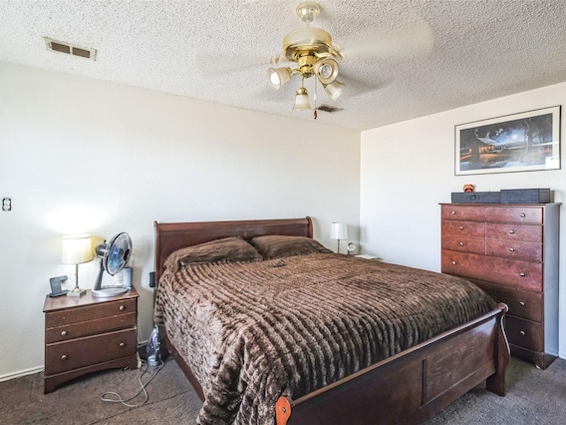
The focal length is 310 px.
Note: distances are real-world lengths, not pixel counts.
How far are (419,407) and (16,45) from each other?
3637 millimetres

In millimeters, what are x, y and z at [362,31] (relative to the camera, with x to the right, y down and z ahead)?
(521, -1196, 2091)

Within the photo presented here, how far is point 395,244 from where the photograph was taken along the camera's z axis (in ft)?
14.9

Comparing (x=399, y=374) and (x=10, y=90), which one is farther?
(x=10, y=90)

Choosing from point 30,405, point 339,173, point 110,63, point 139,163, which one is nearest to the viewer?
point 30,405

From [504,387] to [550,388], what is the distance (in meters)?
0.44

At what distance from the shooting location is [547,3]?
1.84 m

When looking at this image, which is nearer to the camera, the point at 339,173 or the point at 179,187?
the point at 179,187

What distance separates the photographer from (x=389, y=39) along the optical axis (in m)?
2.21

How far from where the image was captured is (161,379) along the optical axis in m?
2.50

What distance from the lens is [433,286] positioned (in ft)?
7.57

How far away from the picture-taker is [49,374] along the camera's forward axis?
227 centimetres

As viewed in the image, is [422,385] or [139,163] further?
[139,163]

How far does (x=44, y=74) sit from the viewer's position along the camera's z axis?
2642mm

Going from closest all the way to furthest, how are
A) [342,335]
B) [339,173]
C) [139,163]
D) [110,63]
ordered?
[342,335], [110,63], [139,163], [339,173]

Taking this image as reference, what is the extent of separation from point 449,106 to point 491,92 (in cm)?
49

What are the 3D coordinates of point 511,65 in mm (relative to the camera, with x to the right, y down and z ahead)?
(1869, -1203, 2634)

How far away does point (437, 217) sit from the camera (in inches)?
159

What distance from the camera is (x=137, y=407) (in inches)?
84.3

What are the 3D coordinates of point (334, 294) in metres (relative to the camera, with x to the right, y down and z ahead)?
(0.34, 0.54, 2.08)

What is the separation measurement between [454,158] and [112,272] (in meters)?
3.91

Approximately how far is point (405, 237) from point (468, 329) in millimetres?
2400

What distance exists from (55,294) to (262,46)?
261 centimetres
